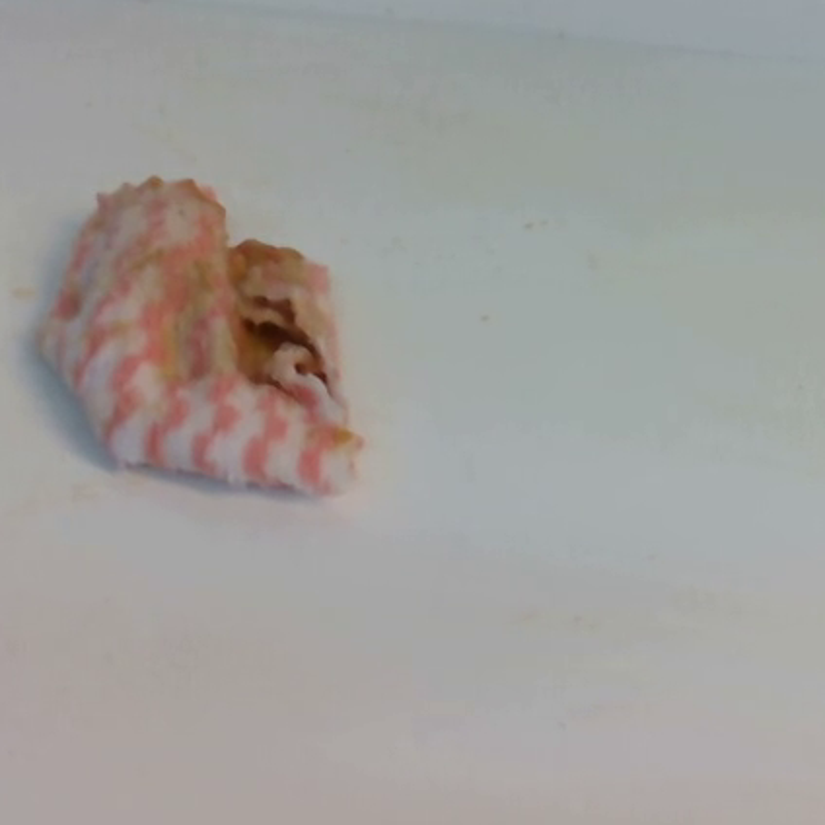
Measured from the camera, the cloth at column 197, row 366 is 33.6 centimeters away.
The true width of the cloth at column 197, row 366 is 9.0 centimeters.
